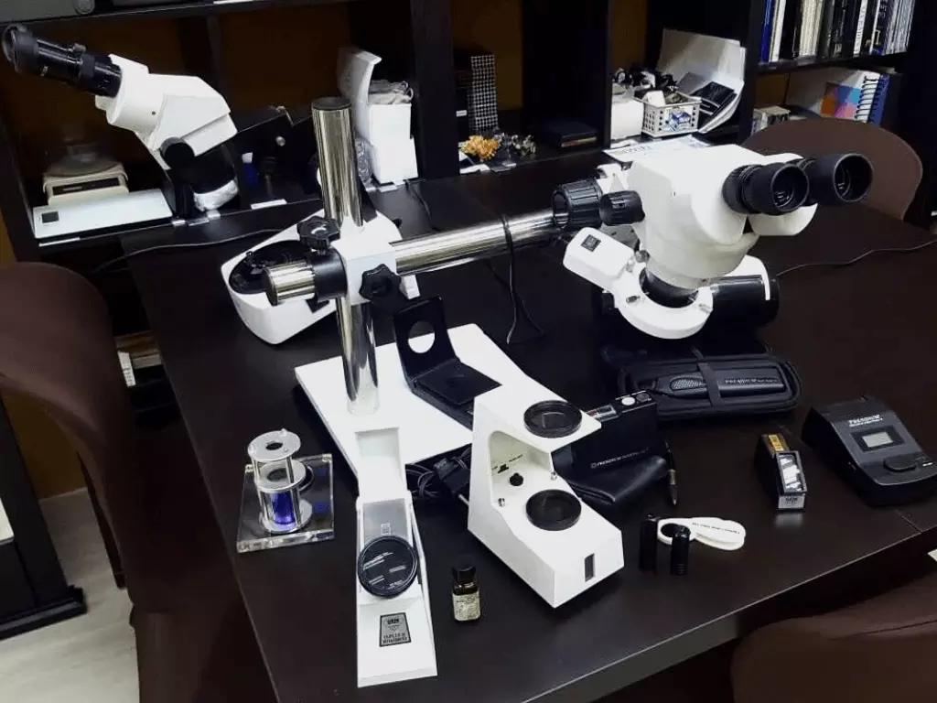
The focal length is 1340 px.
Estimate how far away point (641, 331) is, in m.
1.57
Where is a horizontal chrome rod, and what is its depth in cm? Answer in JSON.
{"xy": [417, 255], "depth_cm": 134.9}
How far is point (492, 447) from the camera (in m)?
1.32
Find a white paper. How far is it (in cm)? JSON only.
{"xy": [705, 67], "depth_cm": 237.0}
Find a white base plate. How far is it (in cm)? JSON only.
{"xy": [401, 399], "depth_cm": 151.5}
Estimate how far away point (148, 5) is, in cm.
184.3
